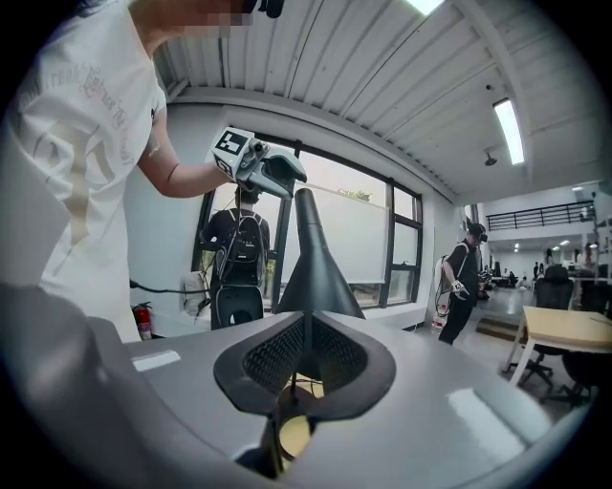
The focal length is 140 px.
Along the camera's viewing axis, the spot at pixel (368,190) is 7 feet out.
The image puts the spot at pixel (403,268) at a depth of 7 feet.
From the camera, the spot at pixel (371,301) is more distant than the spot at pixel (241,169) by 6 feet.
Along the camera's viewing axis, the spot at pixel (430,292) is 7 feet out.
Looking through the camera, the spot at pixel (283,160) is about 1 foot away.
